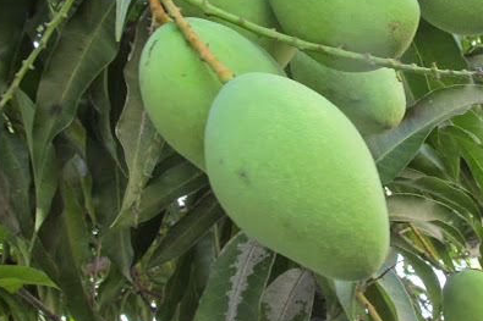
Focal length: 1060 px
the unripe mango @ <296, 176> len:
10.5 cm
the unripe mango @ <296, 176> grasp width:
6.7 cm
closer to viewer the green leaf @ <70, 81> vs the cluster of mangoes @ <323, 95>:
the cluster of mangoes
